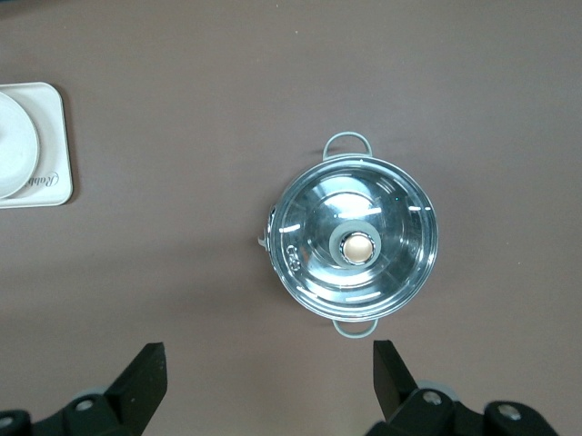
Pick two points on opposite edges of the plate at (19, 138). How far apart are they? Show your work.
True size ~ 15.2 cm
Edge pixels: (20, 104), (20, 189)
Size in the image = 189 - 104 = 85 px
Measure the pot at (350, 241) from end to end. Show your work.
True size ~ 24.0 cm
Edge pixels: (297, 301), (409, 176)
Size in the image = sqrt((409 - 297)**2 + (301 - 176)**2) = 168 px
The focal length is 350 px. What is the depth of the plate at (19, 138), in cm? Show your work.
Distance = focal length * true size / size in the image = 350 * 15.2 / 85 = 62.6 cm
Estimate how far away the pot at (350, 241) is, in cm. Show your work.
Distance = focal length * true size / size in the image = 350 * 24.0 / 168 = 50.0 cm
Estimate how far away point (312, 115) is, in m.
0.616
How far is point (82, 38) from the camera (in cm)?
61.9
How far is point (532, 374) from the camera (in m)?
0.650
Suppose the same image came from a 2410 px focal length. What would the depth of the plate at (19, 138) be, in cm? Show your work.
Distance = focal length * true size / size in the image = 2410 * 15.2 / 85 = 431.0 cm
